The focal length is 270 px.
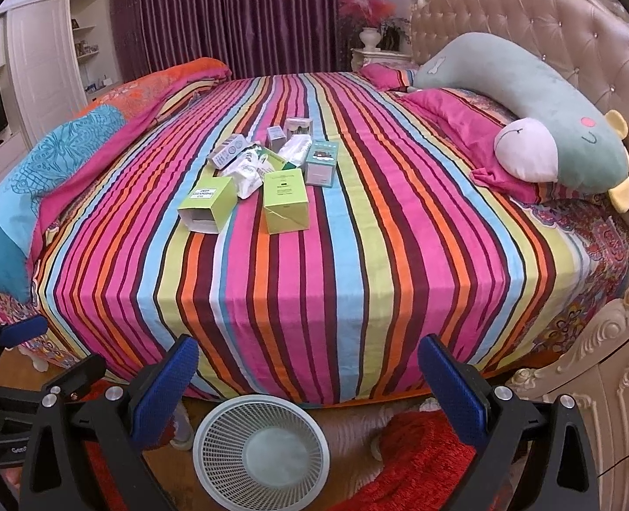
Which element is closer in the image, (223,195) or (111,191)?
(223,195)

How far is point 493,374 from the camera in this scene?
484 mm

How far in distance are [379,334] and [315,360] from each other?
9.9 cm

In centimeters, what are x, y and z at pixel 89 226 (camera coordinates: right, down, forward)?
(-45.2, -6.2, 39.6)

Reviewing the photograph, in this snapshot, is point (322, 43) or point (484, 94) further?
point (322, 43)

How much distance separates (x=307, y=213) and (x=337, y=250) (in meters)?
0.060

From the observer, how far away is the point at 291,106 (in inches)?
30.26

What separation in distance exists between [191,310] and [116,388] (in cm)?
25.9

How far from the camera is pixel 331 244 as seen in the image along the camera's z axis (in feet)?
1.098

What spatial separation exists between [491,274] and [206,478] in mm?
566

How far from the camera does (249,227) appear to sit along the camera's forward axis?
363mm

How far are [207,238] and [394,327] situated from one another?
275 millimetres

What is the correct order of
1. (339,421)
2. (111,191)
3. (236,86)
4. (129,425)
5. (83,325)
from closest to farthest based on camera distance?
(129,425), (83,325), (111,191), (339,421), (236,86)

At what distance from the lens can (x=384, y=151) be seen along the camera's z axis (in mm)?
519

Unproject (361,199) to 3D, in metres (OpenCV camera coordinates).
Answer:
(0.072, -0.085, 0.399)

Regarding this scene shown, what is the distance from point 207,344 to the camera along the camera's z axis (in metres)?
0.337

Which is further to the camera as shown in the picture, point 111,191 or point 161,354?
point 111,191

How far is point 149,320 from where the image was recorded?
1.013 ft

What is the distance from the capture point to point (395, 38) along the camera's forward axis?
67.28 inches

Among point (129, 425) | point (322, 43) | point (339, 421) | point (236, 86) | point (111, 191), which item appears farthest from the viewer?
point (322, 43)

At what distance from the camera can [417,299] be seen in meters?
0.299

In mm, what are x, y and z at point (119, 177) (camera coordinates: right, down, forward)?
(-488, -199, 524)

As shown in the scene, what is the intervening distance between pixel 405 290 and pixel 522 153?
14.22 inches
